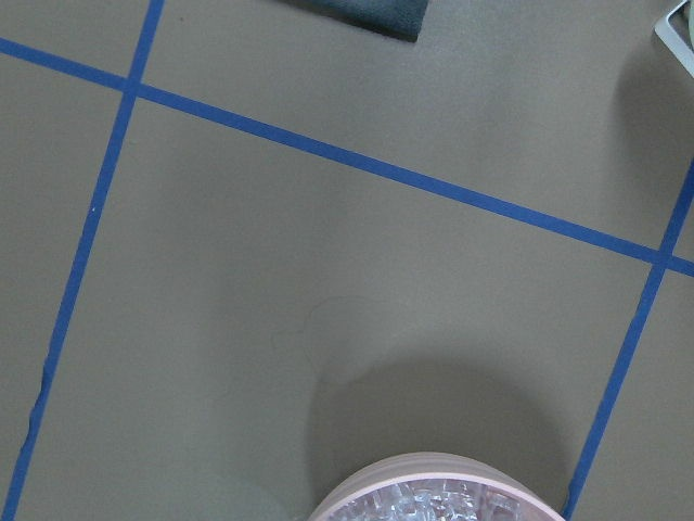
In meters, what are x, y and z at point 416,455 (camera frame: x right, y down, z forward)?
(0.045, 0.128, 0.328)

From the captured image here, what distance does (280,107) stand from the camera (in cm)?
35.6

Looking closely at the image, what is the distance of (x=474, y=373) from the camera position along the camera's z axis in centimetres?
36.4

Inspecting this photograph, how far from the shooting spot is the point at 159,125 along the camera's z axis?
360 millimetres

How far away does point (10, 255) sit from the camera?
371 millimetres

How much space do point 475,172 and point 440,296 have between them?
0.09m

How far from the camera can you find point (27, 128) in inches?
14.34

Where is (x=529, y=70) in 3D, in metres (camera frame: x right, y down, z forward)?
(0.126, -0.131, 0.347)

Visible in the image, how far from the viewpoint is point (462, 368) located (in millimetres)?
364

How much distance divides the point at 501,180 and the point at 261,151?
0.562 ft

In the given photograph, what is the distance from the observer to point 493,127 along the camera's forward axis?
0.35m

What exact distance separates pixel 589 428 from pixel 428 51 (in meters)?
0.29

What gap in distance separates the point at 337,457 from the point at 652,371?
236 mm

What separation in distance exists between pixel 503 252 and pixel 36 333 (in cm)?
35.0

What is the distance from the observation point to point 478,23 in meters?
0.35

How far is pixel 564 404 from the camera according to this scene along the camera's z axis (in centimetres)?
36.3

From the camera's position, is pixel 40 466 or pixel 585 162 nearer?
pixel 585 162

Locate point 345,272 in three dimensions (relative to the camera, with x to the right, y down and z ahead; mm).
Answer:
(-2, 10, 363)

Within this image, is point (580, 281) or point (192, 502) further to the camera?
point (192, 502)

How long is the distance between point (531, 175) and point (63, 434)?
396mm

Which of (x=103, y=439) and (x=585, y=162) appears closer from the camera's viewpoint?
(x=585, y=162)
